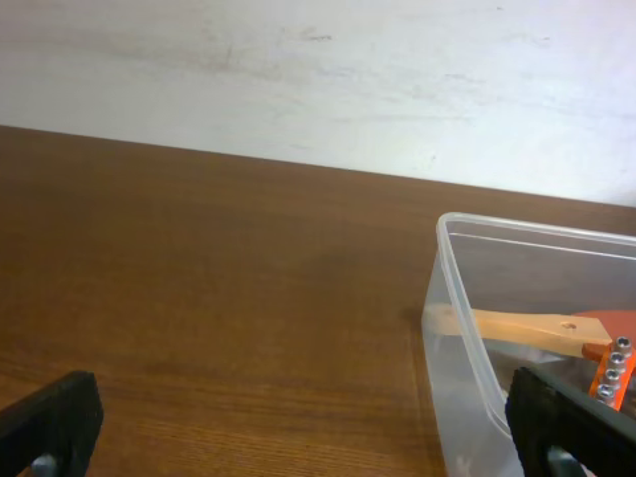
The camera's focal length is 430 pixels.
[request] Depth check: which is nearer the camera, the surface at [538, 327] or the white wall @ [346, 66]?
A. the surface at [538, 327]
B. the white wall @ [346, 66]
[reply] A
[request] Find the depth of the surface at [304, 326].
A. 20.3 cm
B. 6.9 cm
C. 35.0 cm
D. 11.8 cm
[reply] C
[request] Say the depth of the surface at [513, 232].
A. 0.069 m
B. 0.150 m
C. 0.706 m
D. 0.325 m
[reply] D
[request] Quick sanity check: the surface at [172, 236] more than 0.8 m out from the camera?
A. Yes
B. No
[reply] B
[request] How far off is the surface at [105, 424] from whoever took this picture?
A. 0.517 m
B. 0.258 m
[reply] B
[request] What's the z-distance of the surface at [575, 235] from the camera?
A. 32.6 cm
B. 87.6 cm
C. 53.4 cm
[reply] A
